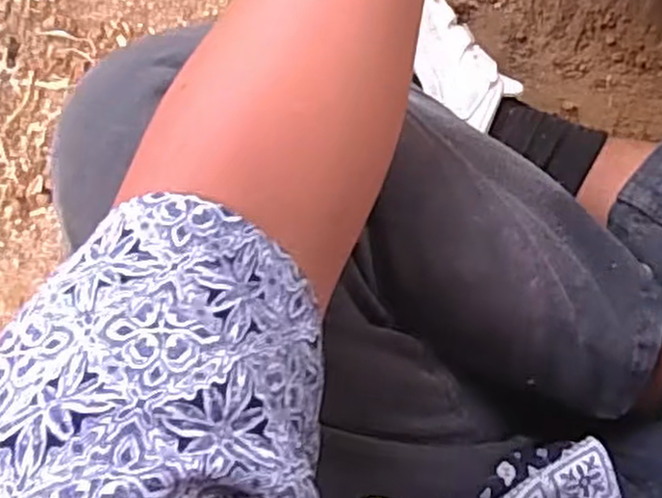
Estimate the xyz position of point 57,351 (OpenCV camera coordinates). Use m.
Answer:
(-0.079, 0.028, 0.227)

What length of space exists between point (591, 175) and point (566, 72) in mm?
119

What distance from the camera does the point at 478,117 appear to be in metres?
0.455

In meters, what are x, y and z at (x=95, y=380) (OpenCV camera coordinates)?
(-0.063, 0.034, 0.211)

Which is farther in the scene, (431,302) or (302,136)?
(431,302)

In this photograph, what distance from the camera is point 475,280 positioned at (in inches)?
14.13

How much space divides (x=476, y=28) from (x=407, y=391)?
28.7cm

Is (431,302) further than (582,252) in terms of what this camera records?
No

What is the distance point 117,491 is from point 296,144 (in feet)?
0.404

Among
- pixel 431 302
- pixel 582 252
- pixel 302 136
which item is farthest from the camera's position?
pixel 582 252

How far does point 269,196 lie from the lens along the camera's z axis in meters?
0.253

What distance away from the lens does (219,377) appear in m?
0.214

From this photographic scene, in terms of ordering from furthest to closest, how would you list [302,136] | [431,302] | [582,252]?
[582,252] → [431,302] → [302,136]

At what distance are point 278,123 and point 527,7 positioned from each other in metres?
0.343

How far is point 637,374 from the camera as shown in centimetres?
42.6

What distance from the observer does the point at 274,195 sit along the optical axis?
0.833ft

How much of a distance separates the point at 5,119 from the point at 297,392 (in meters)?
0.453

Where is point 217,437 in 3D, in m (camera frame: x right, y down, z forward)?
(-0.030, 0.049, 0.210)

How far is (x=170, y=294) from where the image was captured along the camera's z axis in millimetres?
231

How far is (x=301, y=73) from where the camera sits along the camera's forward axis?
0.257 meters

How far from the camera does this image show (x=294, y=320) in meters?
0.256

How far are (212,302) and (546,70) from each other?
1.271 feet
